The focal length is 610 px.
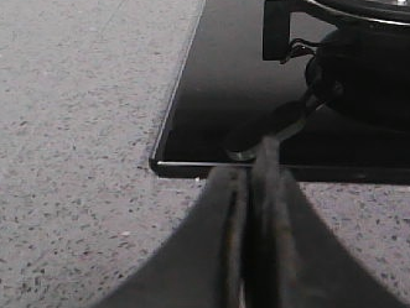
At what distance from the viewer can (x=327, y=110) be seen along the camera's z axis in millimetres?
288

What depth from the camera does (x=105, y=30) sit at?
1.281 feet

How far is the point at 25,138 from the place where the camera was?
0.284m

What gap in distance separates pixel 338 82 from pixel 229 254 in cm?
23.7

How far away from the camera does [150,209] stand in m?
0.238

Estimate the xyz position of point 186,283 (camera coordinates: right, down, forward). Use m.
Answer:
(-0.002, 0.016, 0.078)

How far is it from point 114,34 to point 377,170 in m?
0.204

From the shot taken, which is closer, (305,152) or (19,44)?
(305,152)

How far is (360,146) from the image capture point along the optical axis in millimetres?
263

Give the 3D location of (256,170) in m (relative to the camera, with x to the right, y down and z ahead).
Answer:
(0.011, 0.003, 0.125)

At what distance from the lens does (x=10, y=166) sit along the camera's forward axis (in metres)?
0.267

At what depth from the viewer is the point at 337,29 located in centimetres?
37.0

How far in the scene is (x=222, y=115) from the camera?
288 millimetres

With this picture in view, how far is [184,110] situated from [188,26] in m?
0.115

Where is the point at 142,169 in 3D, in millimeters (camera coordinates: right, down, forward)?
(-26, 6, 261)

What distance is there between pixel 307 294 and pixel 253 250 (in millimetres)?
37

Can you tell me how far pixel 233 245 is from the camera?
0.094 metres

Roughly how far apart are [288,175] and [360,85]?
8.03 inches

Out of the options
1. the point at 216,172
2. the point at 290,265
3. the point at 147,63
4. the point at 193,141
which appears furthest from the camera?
the point at 147,63

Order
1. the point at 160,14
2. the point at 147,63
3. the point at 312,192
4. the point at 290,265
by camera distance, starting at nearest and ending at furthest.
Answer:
the point at 290,265
the point at 312,192
the point at 147,63
the point at 160,14

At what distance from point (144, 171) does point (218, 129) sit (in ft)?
0.134

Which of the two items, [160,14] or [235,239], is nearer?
[235,239]

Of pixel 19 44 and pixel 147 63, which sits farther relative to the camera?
pixel 19 44
